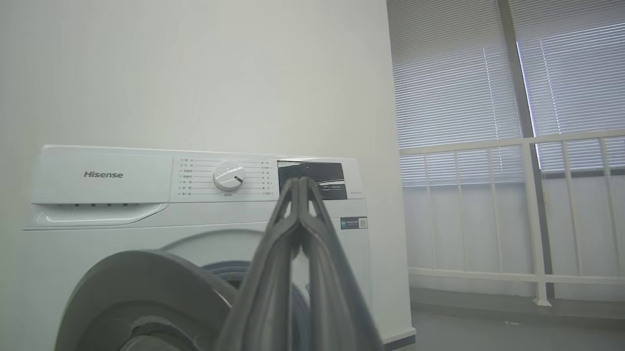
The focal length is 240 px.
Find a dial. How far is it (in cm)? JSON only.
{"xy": [228, 176], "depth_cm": 44.8}
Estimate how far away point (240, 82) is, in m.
1.032
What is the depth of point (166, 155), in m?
0.428
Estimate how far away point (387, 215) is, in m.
1.282
